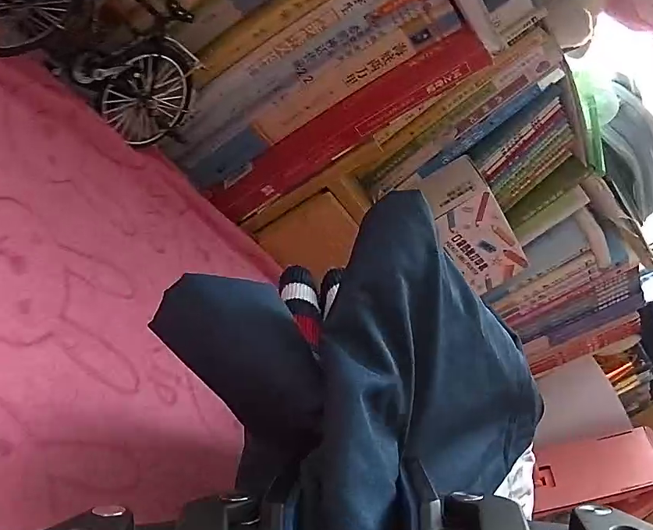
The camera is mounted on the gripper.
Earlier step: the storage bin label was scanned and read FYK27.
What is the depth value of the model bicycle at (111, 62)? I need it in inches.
12.4 inches
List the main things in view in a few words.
books, bicycle, dark cloth, striped socks, pink sheet
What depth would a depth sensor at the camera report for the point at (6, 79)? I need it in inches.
10.0 inches
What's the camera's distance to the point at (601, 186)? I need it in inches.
22.2 inches
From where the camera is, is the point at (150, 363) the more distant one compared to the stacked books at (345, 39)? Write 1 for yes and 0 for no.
0
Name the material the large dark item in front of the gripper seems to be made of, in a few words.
smooth woven fabric
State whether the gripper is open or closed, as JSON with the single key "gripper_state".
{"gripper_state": "open"}
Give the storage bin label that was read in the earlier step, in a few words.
FYK27
